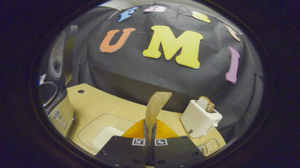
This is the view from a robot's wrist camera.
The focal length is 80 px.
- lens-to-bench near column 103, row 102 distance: 0.406 m.
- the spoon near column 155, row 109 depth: 0.107 m.
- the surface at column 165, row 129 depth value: 0.096 m.
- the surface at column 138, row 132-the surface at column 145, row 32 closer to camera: The surface at column 138, row 132.
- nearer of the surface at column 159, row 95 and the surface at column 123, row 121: The surface at column 159, row 95.
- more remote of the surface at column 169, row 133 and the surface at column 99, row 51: The surface at column 99, row 51.
